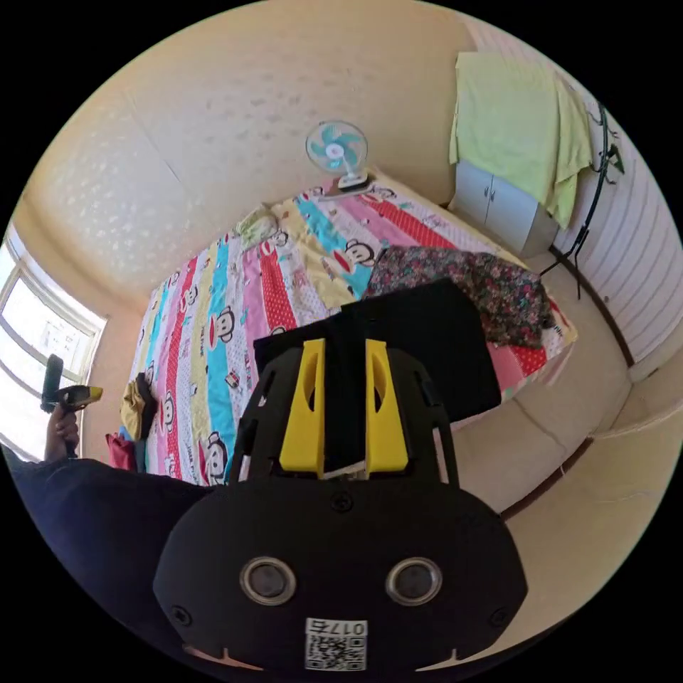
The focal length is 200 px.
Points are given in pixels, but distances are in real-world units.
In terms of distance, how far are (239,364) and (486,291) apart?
2.617 ft

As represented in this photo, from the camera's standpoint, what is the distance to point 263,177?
3.047ft

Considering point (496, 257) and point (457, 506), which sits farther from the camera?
point (496, 257)

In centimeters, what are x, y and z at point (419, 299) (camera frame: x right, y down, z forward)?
(17.2, -11.6, 42.8)

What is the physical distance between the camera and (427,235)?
632mm

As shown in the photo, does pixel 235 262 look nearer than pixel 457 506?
No

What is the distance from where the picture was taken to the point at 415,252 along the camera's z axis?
1.931 ft

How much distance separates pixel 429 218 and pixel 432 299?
51.8cm

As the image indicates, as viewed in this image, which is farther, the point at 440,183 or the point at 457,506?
the point at 440,183

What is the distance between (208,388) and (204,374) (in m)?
0.072

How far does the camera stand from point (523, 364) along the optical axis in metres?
0.380

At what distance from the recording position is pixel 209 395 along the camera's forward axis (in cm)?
60.3

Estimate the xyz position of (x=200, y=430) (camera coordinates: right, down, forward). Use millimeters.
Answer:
(-492, 274, 551)

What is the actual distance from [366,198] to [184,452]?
1.392m

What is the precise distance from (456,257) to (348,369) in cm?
47.5

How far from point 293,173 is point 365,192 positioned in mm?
526

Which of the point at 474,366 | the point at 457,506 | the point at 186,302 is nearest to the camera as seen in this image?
the point at 457,506

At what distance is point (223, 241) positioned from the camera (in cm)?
109.6

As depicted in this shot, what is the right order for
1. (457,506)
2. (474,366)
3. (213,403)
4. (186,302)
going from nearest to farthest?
(457,506) → (474,366) → (213,403) → (186,302)

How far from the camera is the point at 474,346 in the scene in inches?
14.63

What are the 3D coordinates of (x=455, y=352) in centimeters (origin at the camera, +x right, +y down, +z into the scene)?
(22.8, 0.5, 37.0)

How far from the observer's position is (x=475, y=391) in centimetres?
34.0

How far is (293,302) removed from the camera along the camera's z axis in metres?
0.667
